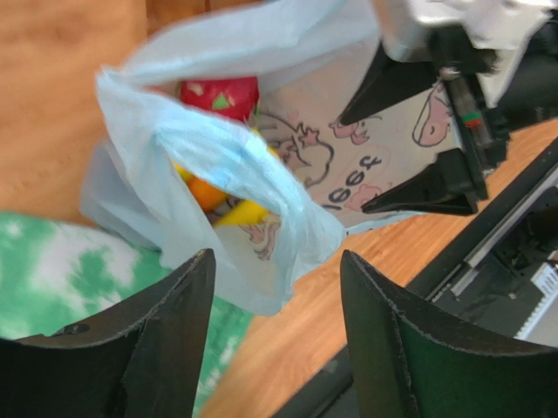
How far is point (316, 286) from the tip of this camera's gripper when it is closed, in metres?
0.342

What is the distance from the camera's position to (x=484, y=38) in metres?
0.137

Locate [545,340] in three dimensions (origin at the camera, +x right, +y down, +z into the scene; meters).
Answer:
(0.383, 0.189, 0.533)

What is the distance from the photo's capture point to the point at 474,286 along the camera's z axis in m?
0.535

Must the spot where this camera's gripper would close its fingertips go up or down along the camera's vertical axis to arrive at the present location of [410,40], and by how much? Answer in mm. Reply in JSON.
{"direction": "up", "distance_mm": 84}

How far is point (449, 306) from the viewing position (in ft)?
1.688

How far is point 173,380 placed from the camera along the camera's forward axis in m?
0.092

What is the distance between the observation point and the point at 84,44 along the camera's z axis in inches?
20.10

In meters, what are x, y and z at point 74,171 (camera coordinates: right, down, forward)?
(-0.245, -0.046, 0.450)

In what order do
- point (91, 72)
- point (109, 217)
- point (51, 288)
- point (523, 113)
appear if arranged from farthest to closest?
point (91, 72) > point (109, 217) > point (51, 288) > point (523, 113)

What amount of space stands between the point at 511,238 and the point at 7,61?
74.7 centimetres

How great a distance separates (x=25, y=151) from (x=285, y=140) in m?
0.318

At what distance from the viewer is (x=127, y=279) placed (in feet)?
1.269

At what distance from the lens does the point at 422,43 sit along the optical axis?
0.143m

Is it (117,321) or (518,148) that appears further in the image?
(518,148)

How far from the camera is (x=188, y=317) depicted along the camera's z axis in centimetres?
10.6

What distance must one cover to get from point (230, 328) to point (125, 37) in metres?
0.425

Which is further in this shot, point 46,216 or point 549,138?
point 549,138

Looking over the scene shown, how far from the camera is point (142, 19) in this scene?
0.548 meters

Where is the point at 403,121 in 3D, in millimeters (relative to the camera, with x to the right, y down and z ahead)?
(122, -86, 368)

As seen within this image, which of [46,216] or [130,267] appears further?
[46,216]

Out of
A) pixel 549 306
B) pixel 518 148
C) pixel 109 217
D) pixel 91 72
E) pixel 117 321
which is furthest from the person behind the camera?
pixel 518 148

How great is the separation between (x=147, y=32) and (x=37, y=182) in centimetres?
26.3

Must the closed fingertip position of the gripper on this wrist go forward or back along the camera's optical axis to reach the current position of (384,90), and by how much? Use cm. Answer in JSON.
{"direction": "forward", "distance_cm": 12.2}

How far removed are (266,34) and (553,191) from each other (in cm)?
56.5

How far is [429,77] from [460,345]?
248mm

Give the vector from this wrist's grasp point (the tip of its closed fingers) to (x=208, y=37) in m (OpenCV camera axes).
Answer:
(-0.065, -0.180, 0.204)
